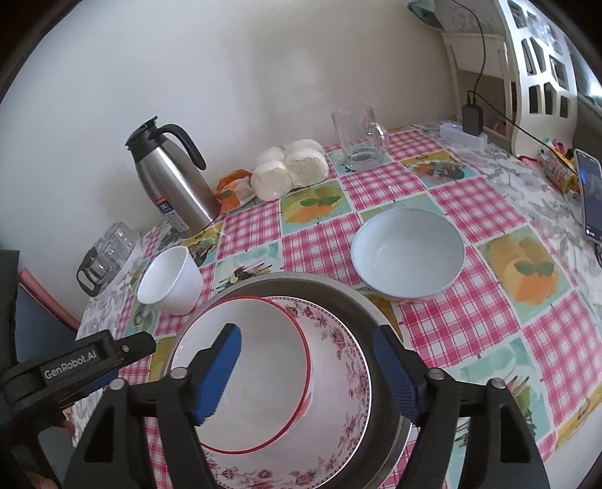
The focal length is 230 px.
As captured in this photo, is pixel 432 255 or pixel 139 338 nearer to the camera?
pixel 139 338

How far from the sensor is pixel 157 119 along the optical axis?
431 millimetres

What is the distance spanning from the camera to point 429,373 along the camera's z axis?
0.068 m

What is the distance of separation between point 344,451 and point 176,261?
0.370 meters

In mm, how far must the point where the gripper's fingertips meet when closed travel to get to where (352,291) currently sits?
72

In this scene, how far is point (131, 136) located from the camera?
0.315 m

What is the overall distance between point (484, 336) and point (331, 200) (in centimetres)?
30.1

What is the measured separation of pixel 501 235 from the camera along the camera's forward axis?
22.4cm

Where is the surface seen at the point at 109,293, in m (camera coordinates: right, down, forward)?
(-0.568, 0.080, 0.490)

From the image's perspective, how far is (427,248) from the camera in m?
0.225

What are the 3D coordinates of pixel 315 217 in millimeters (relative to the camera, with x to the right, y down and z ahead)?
(17, -75, 361)

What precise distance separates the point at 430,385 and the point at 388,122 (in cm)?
67.0

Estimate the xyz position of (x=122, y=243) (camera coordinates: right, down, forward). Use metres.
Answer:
(-0.553, -0.067, 0.540)

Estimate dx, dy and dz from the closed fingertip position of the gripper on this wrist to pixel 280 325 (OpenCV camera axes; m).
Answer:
(-0.019, 0.007, 0.036)

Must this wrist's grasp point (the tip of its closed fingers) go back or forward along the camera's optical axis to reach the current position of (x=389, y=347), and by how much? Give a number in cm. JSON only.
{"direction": "back", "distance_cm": 4.0}

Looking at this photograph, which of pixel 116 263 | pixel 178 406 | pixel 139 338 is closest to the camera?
pixel 178 406

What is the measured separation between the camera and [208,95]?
42.5 centimetres

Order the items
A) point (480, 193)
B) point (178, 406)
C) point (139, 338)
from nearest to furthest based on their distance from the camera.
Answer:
point (178, 406)
point (139, 338)
point (480, 193)

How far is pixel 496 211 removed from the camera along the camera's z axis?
24.7 centimetres

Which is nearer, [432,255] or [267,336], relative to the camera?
[267,336]

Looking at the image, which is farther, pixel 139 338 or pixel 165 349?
pixel 165 349

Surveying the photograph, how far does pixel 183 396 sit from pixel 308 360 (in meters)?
0.077

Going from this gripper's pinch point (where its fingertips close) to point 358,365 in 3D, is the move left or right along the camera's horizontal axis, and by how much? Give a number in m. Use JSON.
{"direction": "right", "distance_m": 0.038}

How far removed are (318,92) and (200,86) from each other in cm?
30.0

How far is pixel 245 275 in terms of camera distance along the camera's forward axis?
0.335 m

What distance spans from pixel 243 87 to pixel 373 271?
0.533 metres

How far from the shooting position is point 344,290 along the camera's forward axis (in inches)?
7.60
